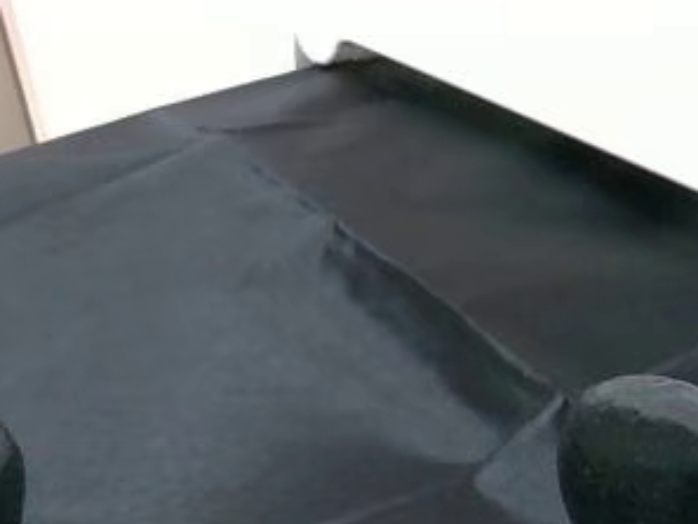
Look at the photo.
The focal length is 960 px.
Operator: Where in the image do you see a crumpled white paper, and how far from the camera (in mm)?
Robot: crumpled white paper not found
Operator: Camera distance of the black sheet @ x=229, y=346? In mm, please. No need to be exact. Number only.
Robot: 305
